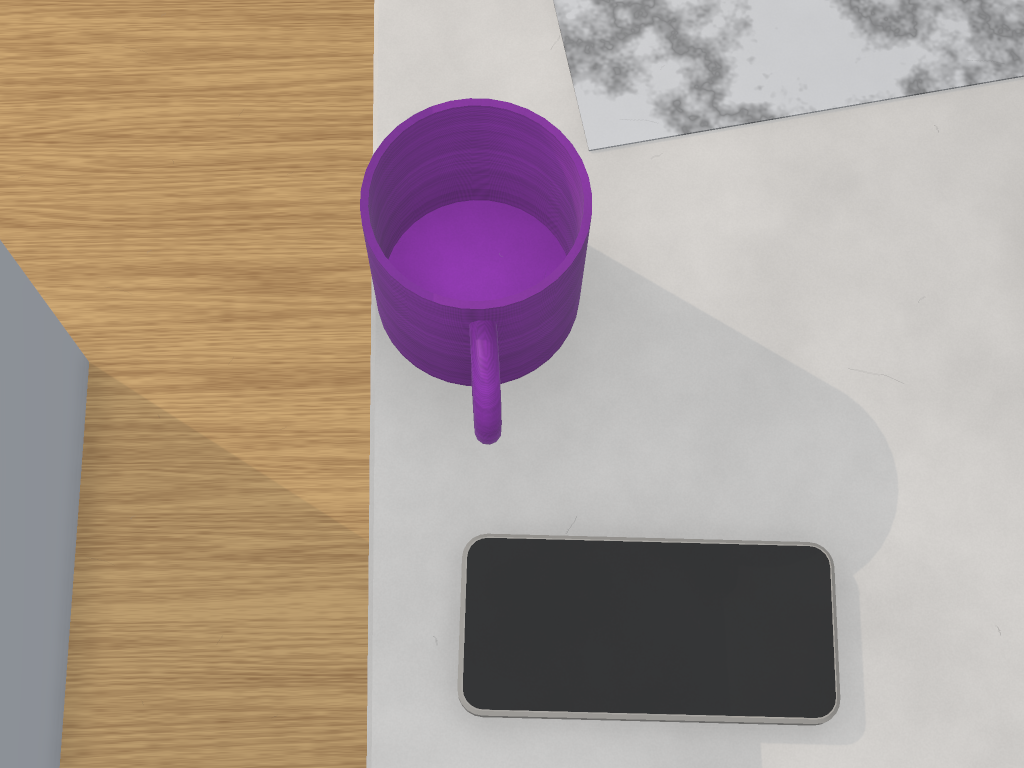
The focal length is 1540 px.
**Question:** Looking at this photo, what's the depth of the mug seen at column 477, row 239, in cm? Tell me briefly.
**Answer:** Its depth is about 63.3 cm.

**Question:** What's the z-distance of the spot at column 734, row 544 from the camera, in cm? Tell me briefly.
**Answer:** 58.9 cm or so.

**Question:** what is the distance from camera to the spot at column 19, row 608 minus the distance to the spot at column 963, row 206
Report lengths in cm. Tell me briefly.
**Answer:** The spot at column 19, row 608 is farther by 69.3 cm.

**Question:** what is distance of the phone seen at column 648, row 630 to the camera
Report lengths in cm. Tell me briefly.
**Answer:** Looks like 57.8 cm.

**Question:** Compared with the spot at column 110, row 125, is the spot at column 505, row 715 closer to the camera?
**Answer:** yes

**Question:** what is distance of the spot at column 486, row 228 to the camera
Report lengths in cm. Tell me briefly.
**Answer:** Approximately 63.5 cm.

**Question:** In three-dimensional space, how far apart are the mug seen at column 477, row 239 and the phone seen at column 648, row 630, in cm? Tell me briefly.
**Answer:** Roughly 17.4 cm in a straight line.

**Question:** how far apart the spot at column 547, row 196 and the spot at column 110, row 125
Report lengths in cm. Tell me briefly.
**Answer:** Just about 117.6 cm.

